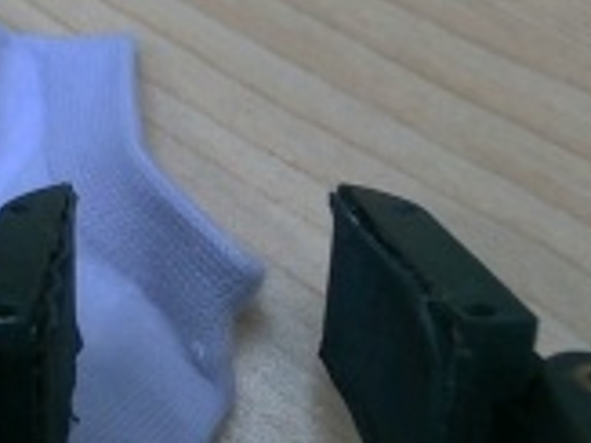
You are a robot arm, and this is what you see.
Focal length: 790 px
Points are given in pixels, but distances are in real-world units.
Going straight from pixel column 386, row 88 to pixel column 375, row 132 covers 0.9 cm.
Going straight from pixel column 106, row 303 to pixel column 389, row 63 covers 7.3 cm.
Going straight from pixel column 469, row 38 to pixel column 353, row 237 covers 7.1 cm.
